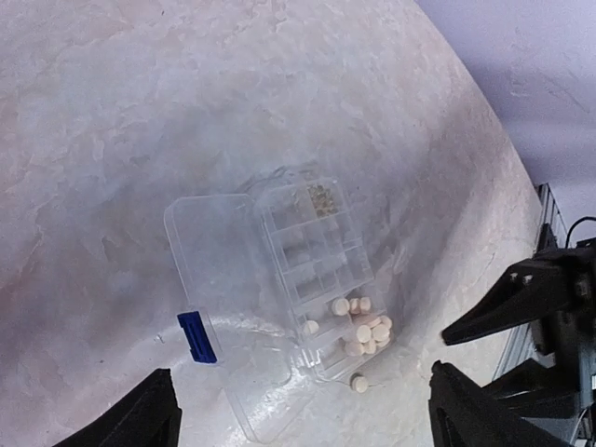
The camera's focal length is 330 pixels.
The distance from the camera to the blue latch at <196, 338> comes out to 14.1 cm.
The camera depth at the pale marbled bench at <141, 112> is 18.5 cm.
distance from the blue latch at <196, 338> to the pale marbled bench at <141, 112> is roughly 14.2 cm
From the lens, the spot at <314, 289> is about 22.0 cm away.
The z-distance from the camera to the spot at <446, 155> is 34.0 cm.
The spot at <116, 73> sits 18.0 cm from the camera.
